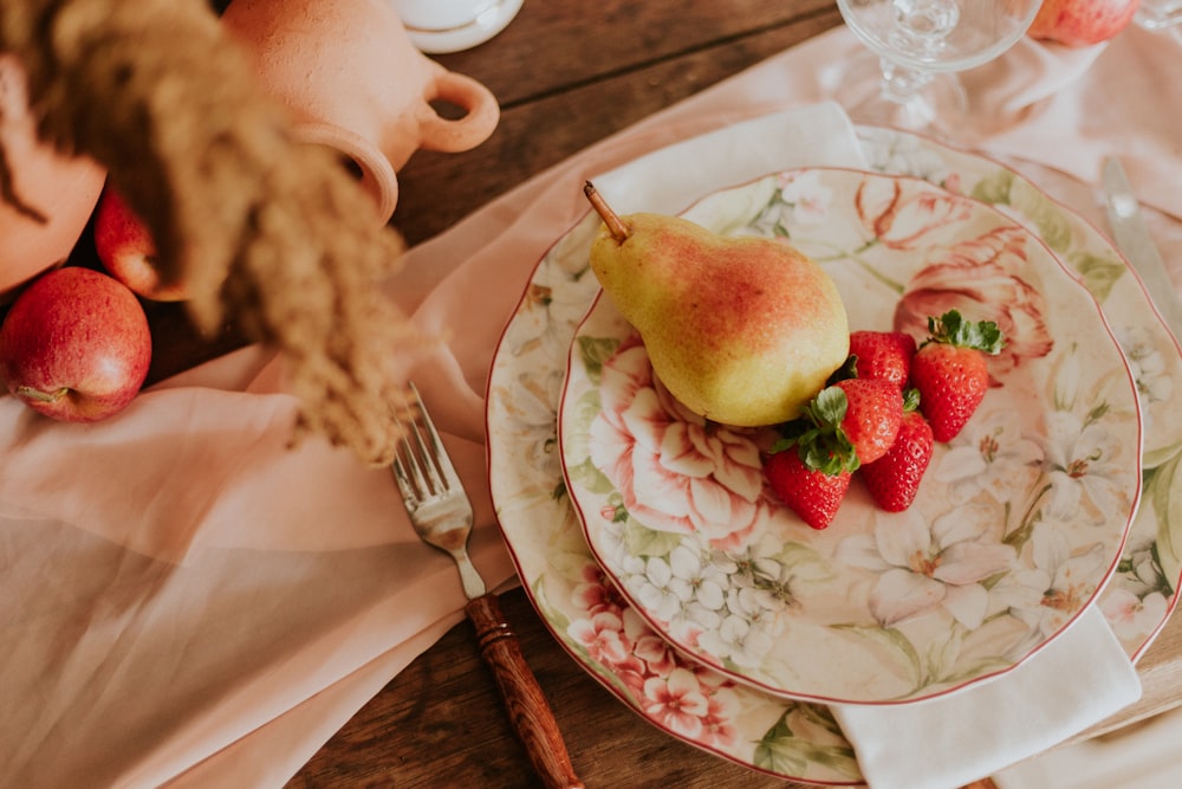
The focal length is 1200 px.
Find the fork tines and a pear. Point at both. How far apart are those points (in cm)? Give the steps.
Fork tines: at (422, 457), depth: about 46.7 cm
Pear: at (723, 315), depth: about 43.1 cm
Difference across the image: about 12.5 cm
Depth difference = 46.7 - 43.1 = 3.6 cm
Total distance = sqrt(difference across the image^2 + depth difference^2) = sqrt(12.5^2 + 3.6^2) = 13.0 cm
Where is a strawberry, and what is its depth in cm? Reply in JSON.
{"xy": [953, 370], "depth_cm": 44.4}
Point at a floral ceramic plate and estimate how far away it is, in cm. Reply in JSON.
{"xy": [870, 556], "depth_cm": 44.3}
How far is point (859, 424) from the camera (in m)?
0.421
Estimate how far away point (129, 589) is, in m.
0.454
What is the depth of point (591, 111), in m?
0.548
